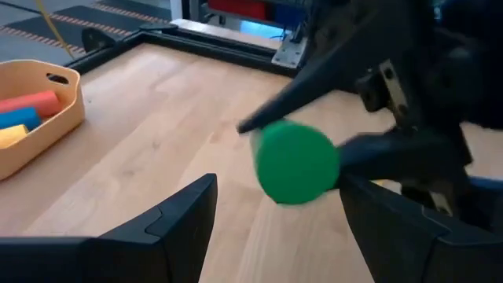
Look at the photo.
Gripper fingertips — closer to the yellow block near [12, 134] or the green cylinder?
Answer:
the green cylinder
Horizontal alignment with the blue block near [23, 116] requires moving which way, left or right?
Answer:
left
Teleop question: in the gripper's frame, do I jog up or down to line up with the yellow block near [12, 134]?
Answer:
down
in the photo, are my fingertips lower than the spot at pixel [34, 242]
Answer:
no
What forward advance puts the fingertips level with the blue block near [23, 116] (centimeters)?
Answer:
approximately 17.8 centimetres
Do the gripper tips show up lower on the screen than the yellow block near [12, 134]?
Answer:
yes
